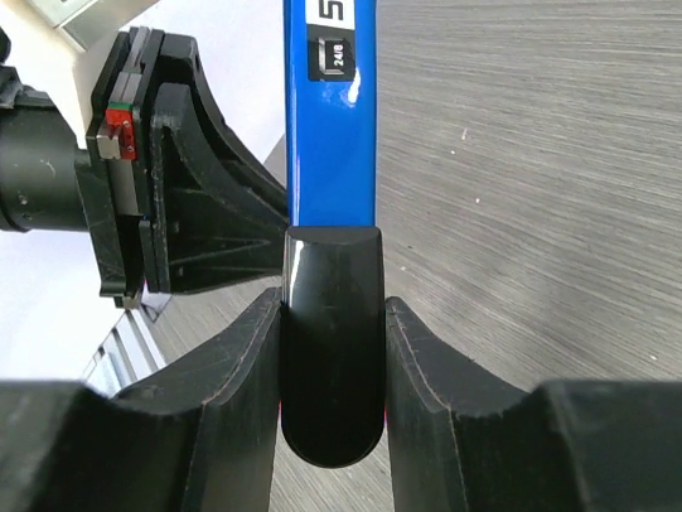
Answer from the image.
**How far away does pixel x=197, y=338 sit from the point where this was shot? Answer in m.**
About 0.505 m

**Could you estimate how far pixel x=623, y=23 is from the camera? Answer in m.**
About 0.337 m

**Is pixel x=129, y=218 located more distant from the camera compared to pixel x=419, y=286?**
Nope

**Give me the range from the camera to pixel x=238, y=331. Answer in m.**
About 0.110 m

**Report the point-to-point distance between pixel x=419, y=286 and pixel x=623, y=23. Answer in m.**
About 0.233 m

